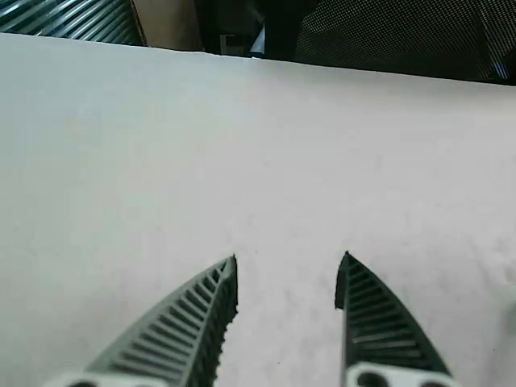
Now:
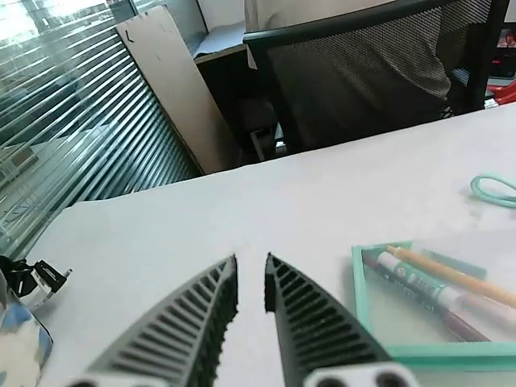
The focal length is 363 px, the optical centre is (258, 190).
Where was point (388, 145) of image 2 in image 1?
[388, 77]
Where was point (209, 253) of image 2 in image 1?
[78, 156]
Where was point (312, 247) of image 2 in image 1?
[243, 195]
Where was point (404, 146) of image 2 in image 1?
[409, 85]
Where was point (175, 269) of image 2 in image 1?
[14, 165]
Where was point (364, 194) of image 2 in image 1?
[340, 137]
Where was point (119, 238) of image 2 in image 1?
out of view
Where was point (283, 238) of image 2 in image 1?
[203, 167]
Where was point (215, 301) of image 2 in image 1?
on the gripper
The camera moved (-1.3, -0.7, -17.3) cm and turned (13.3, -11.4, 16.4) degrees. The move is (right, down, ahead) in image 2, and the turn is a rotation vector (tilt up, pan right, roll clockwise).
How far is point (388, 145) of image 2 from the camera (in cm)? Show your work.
Match in image 1: (388, 77)
Lens distortion: small
With the camera's turn undone = (388, 77) rotated by (-13.3, 11.4, -16.4) degrees = (438, 115)
Parallax in x = 438 - 388 = 50 px
Pixels from centre = 438 - 258 = 180 px
Depth = (focal length · move right - pixels from centre · move ahead) / parallax = (363 · (-1.3) - 180 · (-17.3)) / 50 = (-471.9 - (-3114)) / 50 = 2642.1 / 50 = 52.8 cm
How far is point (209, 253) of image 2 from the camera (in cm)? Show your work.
Match in image 1: (78, 156)
Lens distortion: small
With the camera's turn undone = (78, 156) rotated by (-13.3, 11.4, -16.4) degrees = (167, 279)
Parallax in x = 167 - 209 = -42 px
Pixels from centre = 167 - 258 = -91 px
Depth = (focal length · move right - pixels from centre · move ahead) / parallax = (363 · (-1.3) - (-91) · (-17.3)) / (-42) = (-471.9 - 1574.3) / (-42) = -2046.2 / (-42) = 48.7 cm
